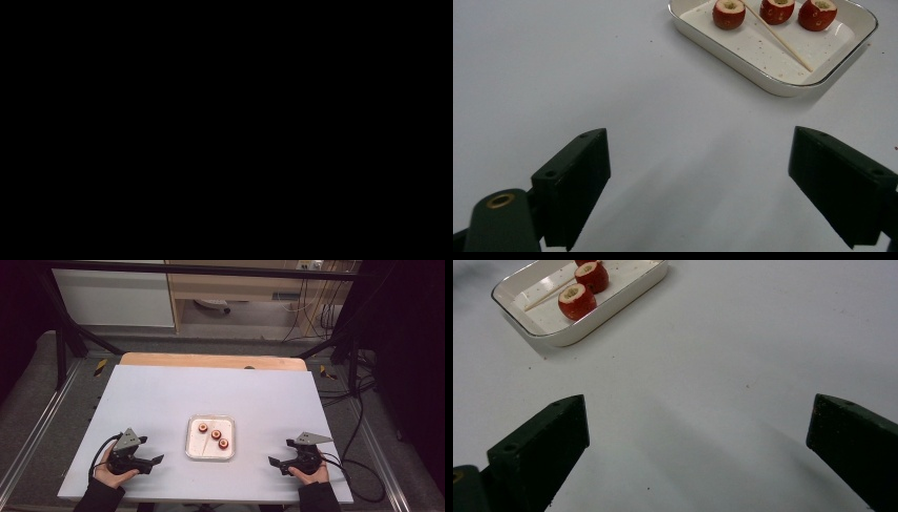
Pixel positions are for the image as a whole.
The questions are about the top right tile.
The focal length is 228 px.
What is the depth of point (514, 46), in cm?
19.3
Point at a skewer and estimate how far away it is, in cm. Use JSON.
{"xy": [780, 39], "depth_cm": 20.0}
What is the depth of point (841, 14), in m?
0.224
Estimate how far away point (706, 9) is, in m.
0.228
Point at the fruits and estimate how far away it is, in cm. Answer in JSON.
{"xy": [728, 14], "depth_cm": 19.5}
